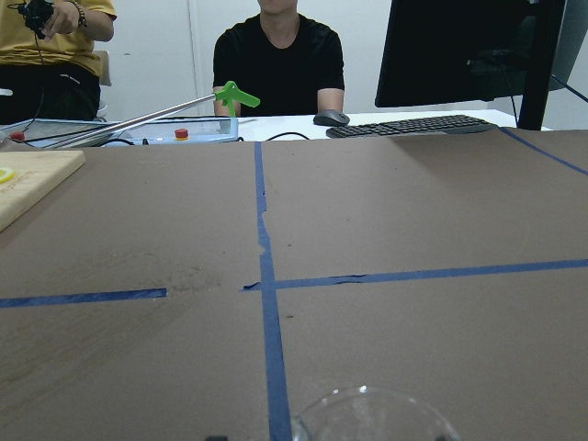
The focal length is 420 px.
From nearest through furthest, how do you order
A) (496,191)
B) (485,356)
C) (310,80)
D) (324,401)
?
1. (324,401)
2. (485,356)
3. (496,191)
4. (310,80)

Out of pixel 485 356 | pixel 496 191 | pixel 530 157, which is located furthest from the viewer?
pixel 530 157

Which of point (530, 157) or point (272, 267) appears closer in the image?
point (272, 267)

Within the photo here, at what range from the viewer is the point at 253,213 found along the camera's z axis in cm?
41.8

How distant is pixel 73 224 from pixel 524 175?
1.647 ft

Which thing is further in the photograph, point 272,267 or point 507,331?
point 272,267

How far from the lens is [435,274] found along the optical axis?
316 mm

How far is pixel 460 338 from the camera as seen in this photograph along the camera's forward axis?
252 mm

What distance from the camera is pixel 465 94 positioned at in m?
0.787

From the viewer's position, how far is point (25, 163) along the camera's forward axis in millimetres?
511

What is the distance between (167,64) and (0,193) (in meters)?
2.149

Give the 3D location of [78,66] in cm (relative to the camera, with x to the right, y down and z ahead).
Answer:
(-79.1, -55.8, 155.0)

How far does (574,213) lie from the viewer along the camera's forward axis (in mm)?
414

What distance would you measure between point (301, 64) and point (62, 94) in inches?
32.99

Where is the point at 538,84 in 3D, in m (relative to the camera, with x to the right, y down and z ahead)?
(0.419, -0.231, 0.729)

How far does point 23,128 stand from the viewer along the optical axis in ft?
3.540

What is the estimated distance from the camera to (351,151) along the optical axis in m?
0.612

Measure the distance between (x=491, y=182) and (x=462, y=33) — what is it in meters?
0.361

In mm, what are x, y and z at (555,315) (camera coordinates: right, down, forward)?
(167, 62, 271)

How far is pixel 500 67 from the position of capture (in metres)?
0.793

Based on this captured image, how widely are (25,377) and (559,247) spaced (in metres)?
0.389

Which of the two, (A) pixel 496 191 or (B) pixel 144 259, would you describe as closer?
(B) pixel 144 259

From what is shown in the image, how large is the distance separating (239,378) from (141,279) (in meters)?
0.127
